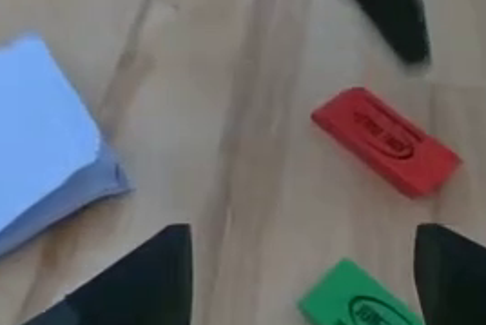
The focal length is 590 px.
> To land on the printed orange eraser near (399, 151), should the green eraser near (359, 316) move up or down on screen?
up
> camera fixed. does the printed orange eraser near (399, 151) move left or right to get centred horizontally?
left
